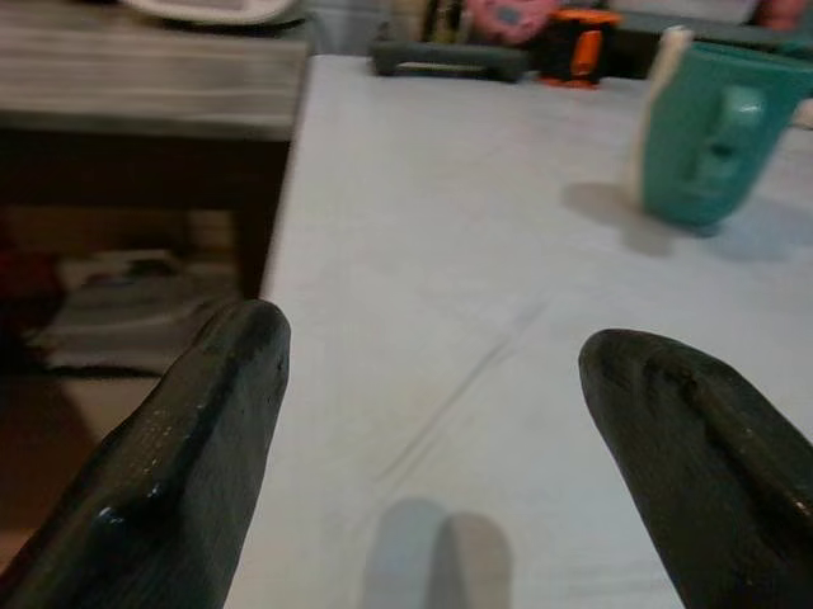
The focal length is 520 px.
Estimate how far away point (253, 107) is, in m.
0.452
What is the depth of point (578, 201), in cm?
34.6
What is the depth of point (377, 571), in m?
0.132
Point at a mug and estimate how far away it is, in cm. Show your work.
Location: (712, 133)
Edges: (644, 117), (772, 150)
Apparent size = sqrt((772 - 644)**2 + (150 - 117)**2) = 132 px
Physical size ~ 7.1 cm
Depth = focal length * physical size / apparent size = 520 * 7.1 / 132 = 28.0 cm
